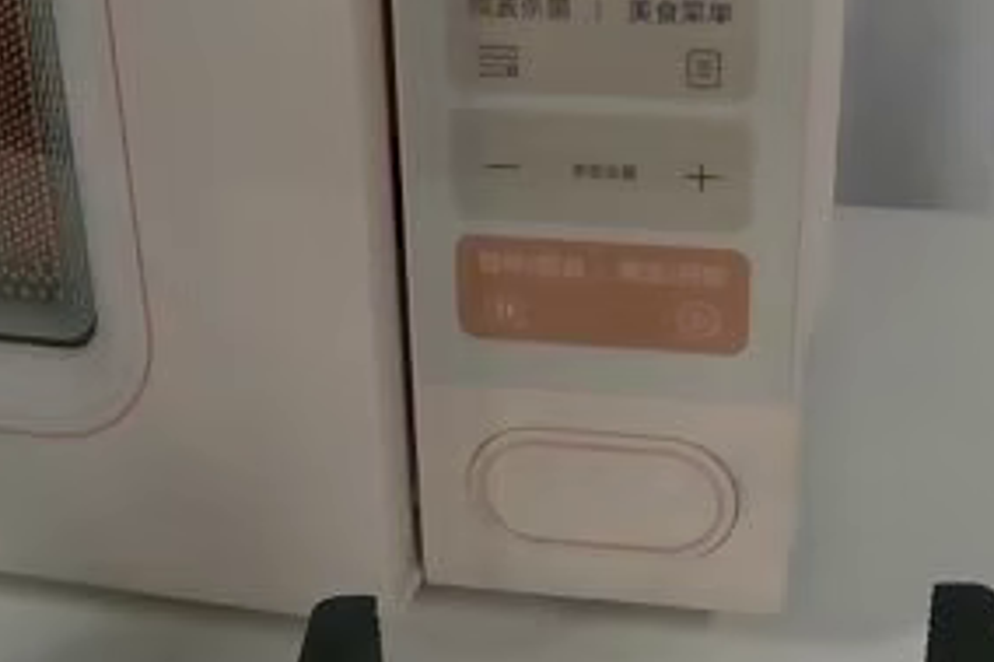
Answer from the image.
Give me the longest visible dimension of the orange key. Report lengths in centimeters. Leave out the unit.
5.9
Give me the longest visible dimension of the button. Report lengths in centimeters. Leave out the unit.
5.8
I'd like to know the distance between the button seen at (600, 492) and the orange key seen at (600, 295). Report lengths in centimeters. Leave out the unit.
4.6
